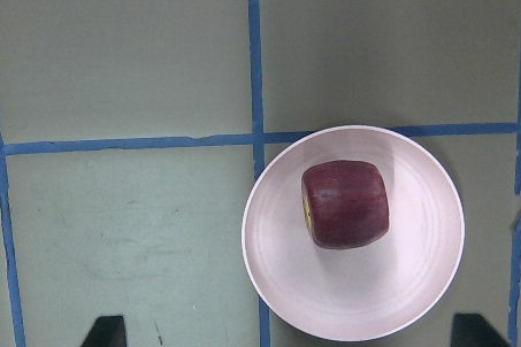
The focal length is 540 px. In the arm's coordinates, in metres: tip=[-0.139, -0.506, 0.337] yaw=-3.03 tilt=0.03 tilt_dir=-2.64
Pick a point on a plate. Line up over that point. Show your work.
Plate: at (353, 292)
Going straight down, the gripper lands at: (260, 173)
Error right in the image ~ 0.085 m
Error up in the image ~ -0.116 m
Image right, in the arm's axes = (cos(yaw), sin(yaw)) = (cos(-3.03), sin(-3.03)) = (-0.994, -0.111)
Image up, in the arm's axes = (-sin(yaw), cos(yaw)) = (0.111, -0.994)
Move = error right * image right + error up * image up = 0.085 * (-0.994, -0.111) + (-0.116) * (0.111, -0.994) = (-0.097, 0.106) m
Target = tip + move = (-0.139, -0.506) + (-0.097, 0.106) = (-0.236, -0.400) m
Distance to move = sqrt((-0.097)**2 + 0.106**2) = 0.144 m
Lined up before the move (within 0.02 m)? 0.144 >= 0.02, so no
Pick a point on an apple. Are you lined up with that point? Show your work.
Apple: at (346, 203)
Going straight down, the gripper lands at: (260, 173)
Error right in the image ~ 0.063 m
Error up in the image ~ -0.015 m
Image right, in the arm's axes = (cos(yaw), sin(yaw)) = (cos(-3.03), sin(-3.03)) = (-0.994, -0.111)
Image up, in the arm's axes = (-sin(yaw), cos(yaw)) = (0.111, -0.994)
Move = error right * image right + error up * image up = 0.063 * (-0.994, -0.111) + (-0.015) * (0.111, -0.994) = (-0.064, 0.008) m
Target = tip + move = (-0.139, -0.506) + (-0.064, 0.008) = (-0.203, -0.498) m
Distance to move = sqrt((-0.064)**2 + 0.008**2) = 0.064 m
Lined up (within 0.02 m)? 0.064 >= 0.02, so no
